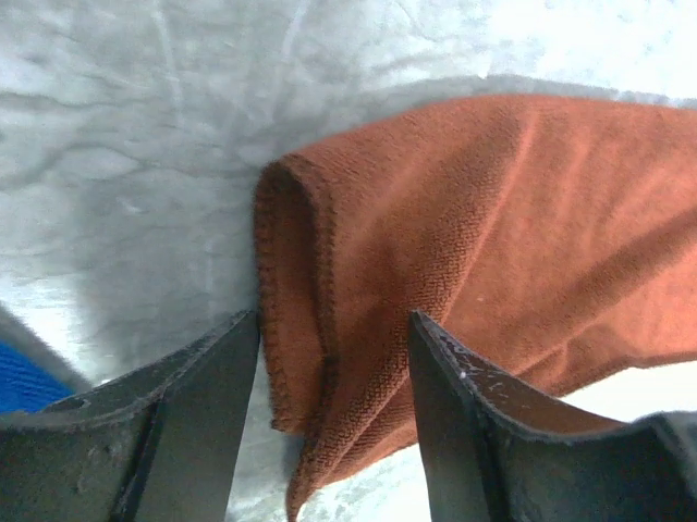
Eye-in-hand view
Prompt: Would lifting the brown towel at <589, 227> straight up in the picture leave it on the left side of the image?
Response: No

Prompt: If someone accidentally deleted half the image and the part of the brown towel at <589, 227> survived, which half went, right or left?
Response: Left

